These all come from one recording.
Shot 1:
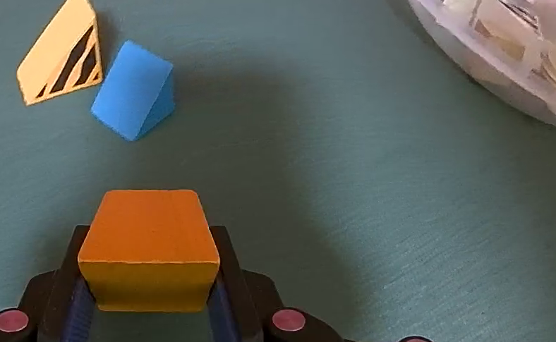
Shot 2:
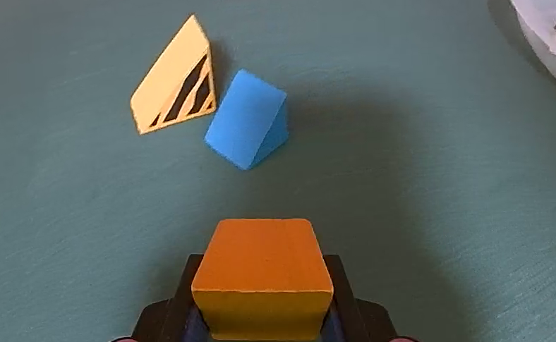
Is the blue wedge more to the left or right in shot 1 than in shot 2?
left
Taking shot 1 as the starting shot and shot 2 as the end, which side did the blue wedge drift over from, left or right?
left
